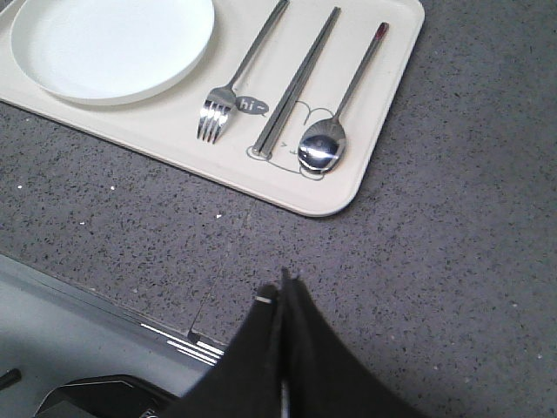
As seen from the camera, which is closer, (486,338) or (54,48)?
(486,338)

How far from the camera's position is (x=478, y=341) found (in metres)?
0.286

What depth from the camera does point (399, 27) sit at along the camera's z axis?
0.418 meters

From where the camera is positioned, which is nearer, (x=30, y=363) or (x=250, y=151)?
(x=250, y=151)

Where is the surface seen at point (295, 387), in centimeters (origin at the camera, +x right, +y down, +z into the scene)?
(0.4, 3.4, 7.9)

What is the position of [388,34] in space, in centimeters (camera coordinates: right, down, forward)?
(10.8, -15.8, 41.4)

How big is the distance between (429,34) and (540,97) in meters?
0.116

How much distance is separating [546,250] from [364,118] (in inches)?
6.70

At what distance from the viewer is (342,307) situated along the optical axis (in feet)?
0.974

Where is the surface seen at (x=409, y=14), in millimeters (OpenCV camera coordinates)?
(131, -180, 422)

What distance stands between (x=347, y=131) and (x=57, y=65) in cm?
26.8

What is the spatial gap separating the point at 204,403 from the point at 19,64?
407mm

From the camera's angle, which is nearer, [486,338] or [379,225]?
[486,338]

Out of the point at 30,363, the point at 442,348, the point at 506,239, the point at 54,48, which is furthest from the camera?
the point at 30,363

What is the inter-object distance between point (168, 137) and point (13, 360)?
3.385ft

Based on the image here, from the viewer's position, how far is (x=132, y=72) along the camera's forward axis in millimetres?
387

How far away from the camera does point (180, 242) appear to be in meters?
0.320

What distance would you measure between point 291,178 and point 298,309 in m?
0.250

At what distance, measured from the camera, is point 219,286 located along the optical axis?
0.304 metres

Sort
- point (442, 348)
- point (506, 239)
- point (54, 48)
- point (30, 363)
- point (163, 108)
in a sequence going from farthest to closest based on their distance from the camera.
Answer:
point (30, 363) → point (54, 48) → point (163, 108) → point (506, 239) → point (442, 348)

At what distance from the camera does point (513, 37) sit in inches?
16.29

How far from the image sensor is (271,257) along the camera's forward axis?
31.4 cm

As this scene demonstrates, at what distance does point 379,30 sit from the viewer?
414 mm
